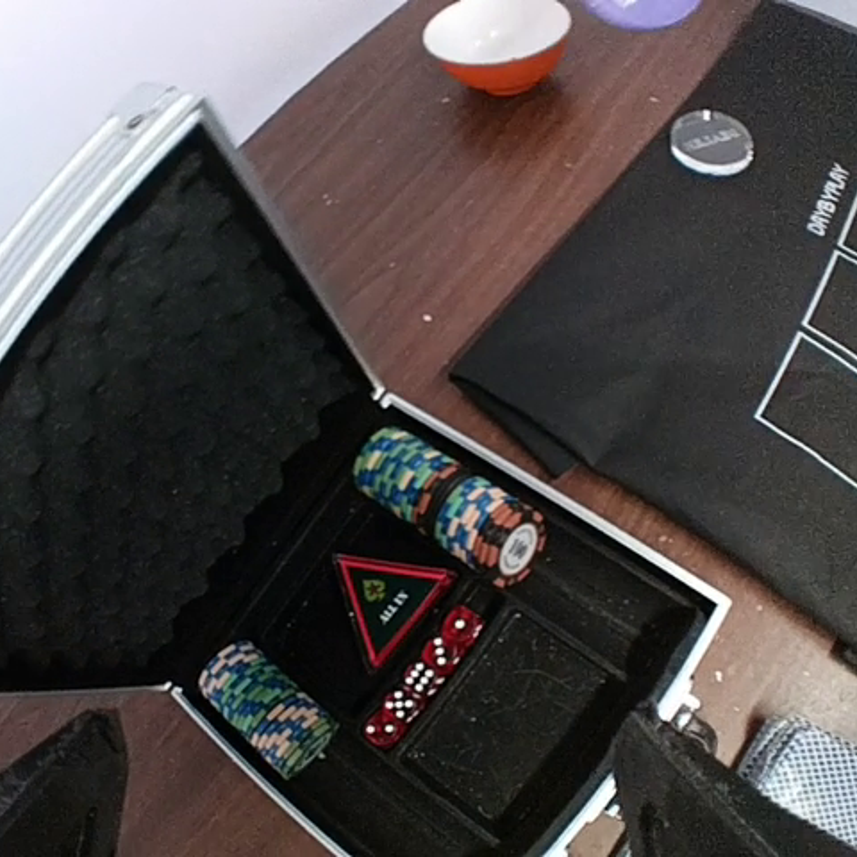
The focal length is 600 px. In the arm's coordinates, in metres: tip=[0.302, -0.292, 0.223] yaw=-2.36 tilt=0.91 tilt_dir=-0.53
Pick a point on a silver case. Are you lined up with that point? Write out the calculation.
Silver case: pixel (150, 124)
Spot straight below the gripper: (503, 718)
Error right in the picture ≈ -0.047 m
Error up in the picture ≈ 0.141 m
Picture right, in the arm's axes = (cos(yaw), sin(yaw)) = (cos(-2.36), sin(-2.36)) = (-0.710, -0.704)
Picture up, in the arm's axes = (-sin(yaw), cos(yaw)) = (0.704, -0.710)
Move = error right × picture right + error up × picture up = -0.047 × (-0.710, -0.704) + 0.141 × (0.704, -0.710) = (0.133, -0.067) m
New position = tip + move = (0.302, -0.292) + (0.133, -0.067) = (0.435, -0.359) m
Length of the move = √(0.133² + (-0.067)²) = 0.149 m
Lined up (within 0.02 m)? 0.149 ≥ 0.02, so no
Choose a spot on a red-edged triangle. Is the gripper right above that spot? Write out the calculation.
Red-edged triangle: pixel (391, 597)
Spot straight below the gripper: (503, 718)
Error right in the picture ≈ -0.054 m
Error up in the picture ≈ 0.065 m
Picture right, in the arm's axes = (cos(yaw), sin(yaw)) = (cos(-2.36), sin(-2.36)) = (-0.710, -0.704)
Picture up, in the arm's axes = (-sin(yaw), cos(yaw)) = (0.704, -0.710)
Move = error right × picture right + error up × picture up = -0.054 × (-0.710, -0.704) + 0.065 × (0.704, -0.710) = (0.084, -0.008) m
New position = tip + move = (0.302, -0.292) + (0.084, -0.008) = (0.386, -0.300) m
Length of the move = √(0.084² + (-0.008)²) = 0.084 m
Lined up (within 0.02 m)? 0.084 ≥ 0.02, so no
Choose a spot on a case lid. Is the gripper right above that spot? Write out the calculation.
Case lid: pixel (118, 388)
Spot straight below the gripper: (503, 718)
Error right in the picture ≈ -0.094 m
Error up in the picture ≈ 0.104 m
Picture right, in the arm's axes = (cos(yaw), sin(yaw)) = (cos(-2.36), sin(-2.36)) = (-0.710, -0.704)
Picture up, in the arm's axes = (-sin(yaw), cos(yaw)) = (0.704, -0.710)
Move = error right × picture right + error up × picture up = -0.094 × (-0.710, -0.704) + 0.104 × (0.704, -0.710) = (0.140, -0.008) m
New position = tip + move = (0.302, -0.292) + (0.140, -0.008) = (0.442, -0.300) m
Length of the move = √(0.140² + (-0.008)²) = 0.140 m
Lined up (within 0.02 m)? 0.140 ≥ 0.02, so no
